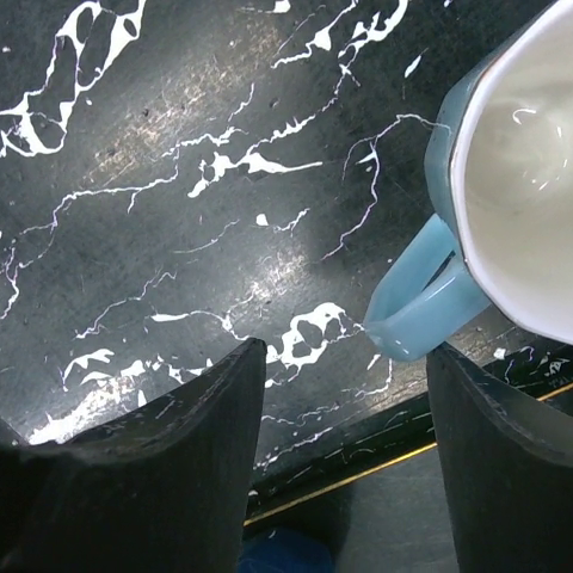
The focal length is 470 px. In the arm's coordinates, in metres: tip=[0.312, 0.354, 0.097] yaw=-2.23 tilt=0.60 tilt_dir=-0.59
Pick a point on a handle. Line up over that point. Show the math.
Handle: pixel (411, 316)
Going straight down, the gripper lands at: (357, 284)
Error right in the picture ≈ 0.019 m
Error up in the picture ≈ 0.015 m, after correcting for the viewing angle (in raw pixels, the point is below the landing spot)
Picture right, in the arm's axes = (cos(yaw), sin(yaw)) = (cos(-2.23), sin(-2.23)) = (-0.612, -0.790)
Picture up, in the arm's axes = (-sin(yaw), cos(yaw)) = (0.790, -0.612)
Move = error right × picture right + error up × picture up = 0.019 × (-0.612, -0.790) + 0.015 × (0.790, -0.612) = (0.000, -0.024) m
New position = tip + move = (0.312, 0.354) + (0.000, -0.024) = (0.312, 0.330) m
Length of the move = √(0.000² + (-0.024)²) = 0.024 m
Lined up before the move (within 0.02 m)? 0.024 ≥ 0.02, so no
